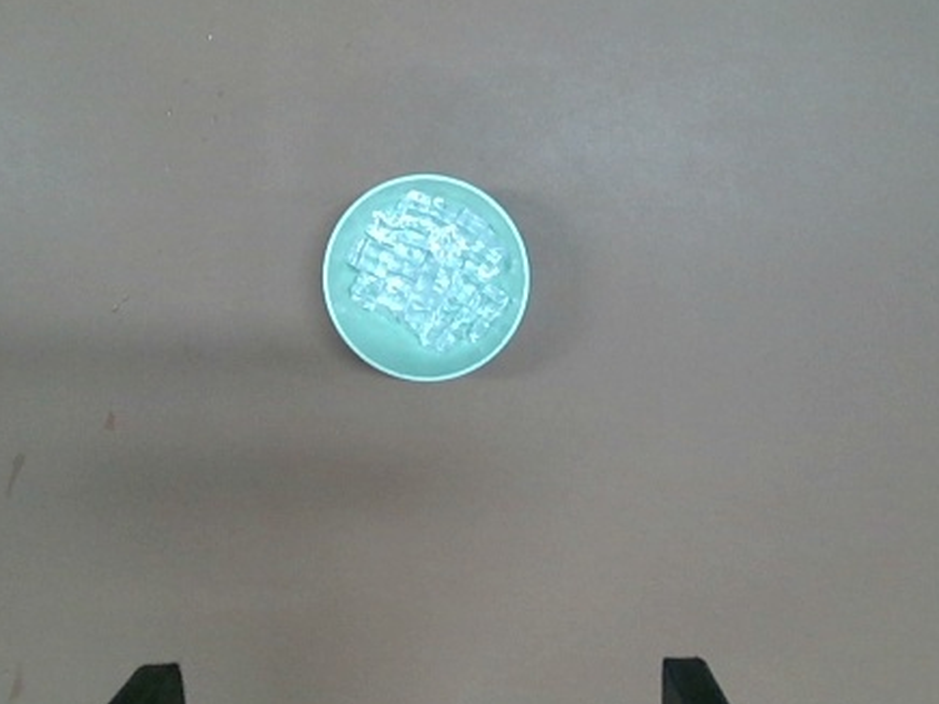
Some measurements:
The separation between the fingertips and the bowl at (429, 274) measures 0.425 metres.
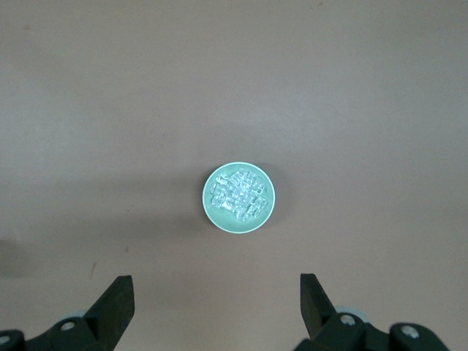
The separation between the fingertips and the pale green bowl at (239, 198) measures 0.389 metres.
